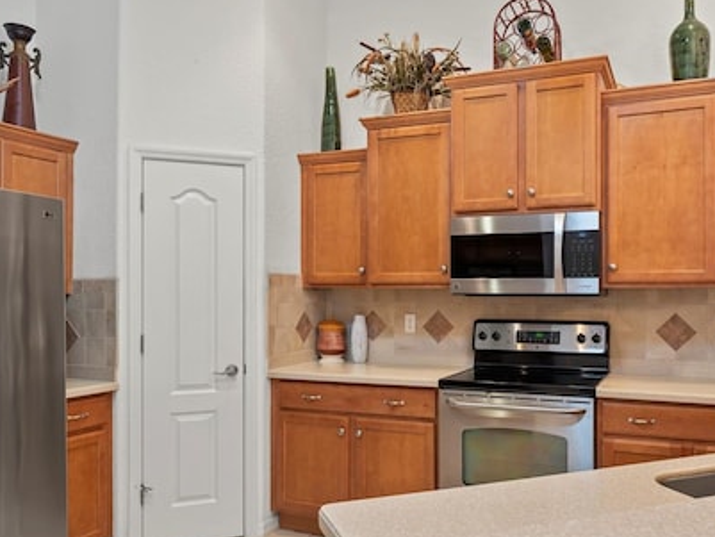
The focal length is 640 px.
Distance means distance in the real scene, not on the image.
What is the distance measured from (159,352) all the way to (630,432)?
230cm

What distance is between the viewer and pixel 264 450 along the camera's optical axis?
348 centimetres

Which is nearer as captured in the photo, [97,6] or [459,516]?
[459,516]

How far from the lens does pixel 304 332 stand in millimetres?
3832

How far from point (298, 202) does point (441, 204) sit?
36.1 inches

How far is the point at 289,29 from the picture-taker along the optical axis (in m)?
3.81

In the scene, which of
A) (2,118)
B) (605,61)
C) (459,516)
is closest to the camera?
(459,516)

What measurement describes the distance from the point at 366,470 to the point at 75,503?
135 cm

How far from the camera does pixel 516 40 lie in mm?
3406

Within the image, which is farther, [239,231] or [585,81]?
[239,231]

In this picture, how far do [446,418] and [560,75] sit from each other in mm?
1713

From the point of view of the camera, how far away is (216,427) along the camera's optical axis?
11.2ft

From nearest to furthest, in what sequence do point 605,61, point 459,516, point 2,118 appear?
point 459,516
point 605,61
point 2,118

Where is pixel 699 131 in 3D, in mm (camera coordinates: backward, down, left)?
(-2763, -617, -1536)

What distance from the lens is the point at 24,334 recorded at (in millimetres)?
2625

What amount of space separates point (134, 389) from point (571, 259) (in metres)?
2.24

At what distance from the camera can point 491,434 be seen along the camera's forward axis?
2918mm

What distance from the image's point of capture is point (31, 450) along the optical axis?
2633 mm

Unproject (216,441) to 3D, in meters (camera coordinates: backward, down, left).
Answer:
(-3.41, 0.91, 0.73)

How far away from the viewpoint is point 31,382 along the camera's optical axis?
264 cm

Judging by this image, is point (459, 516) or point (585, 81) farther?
point (585, 81)

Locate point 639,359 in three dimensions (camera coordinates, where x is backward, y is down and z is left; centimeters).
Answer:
(-318, 47, -147)

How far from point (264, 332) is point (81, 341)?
922mm
